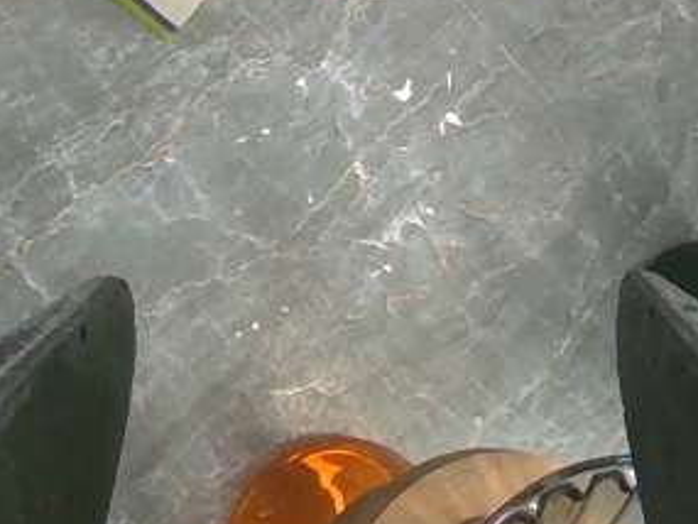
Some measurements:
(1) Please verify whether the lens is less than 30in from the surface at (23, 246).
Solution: yes
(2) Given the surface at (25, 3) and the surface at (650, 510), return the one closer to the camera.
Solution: surface at (650, 510)
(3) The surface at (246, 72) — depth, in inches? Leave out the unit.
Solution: 16.7
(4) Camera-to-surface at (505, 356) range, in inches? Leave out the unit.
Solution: 18.0
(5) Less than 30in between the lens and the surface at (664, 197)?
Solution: yes
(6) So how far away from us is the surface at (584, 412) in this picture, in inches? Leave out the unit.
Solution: 18.4
